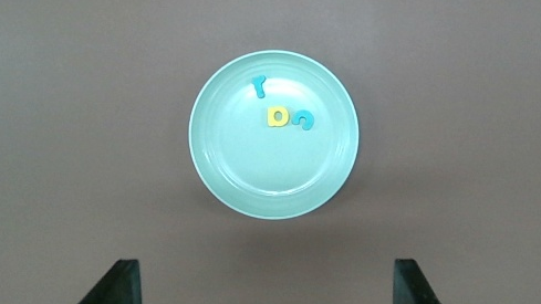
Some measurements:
Tell me if the pale mint-green plate seen at (273, 173) is wider than 9.5 centimeters.
Yes
